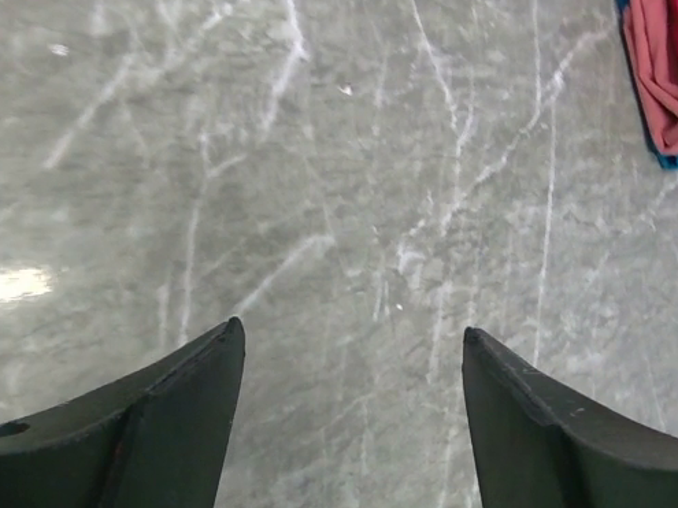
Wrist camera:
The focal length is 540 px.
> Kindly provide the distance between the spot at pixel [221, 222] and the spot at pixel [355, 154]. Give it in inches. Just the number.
4.3
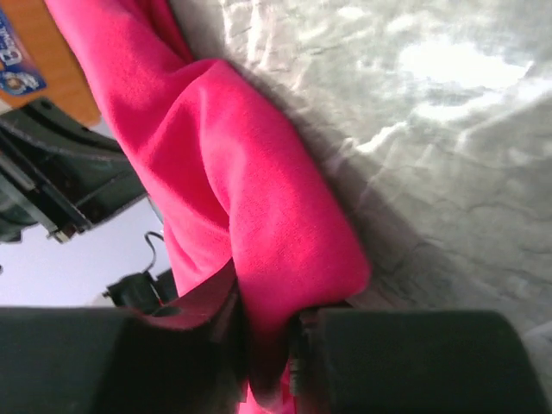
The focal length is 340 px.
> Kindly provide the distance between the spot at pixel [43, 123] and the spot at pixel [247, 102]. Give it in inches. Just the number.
8.5
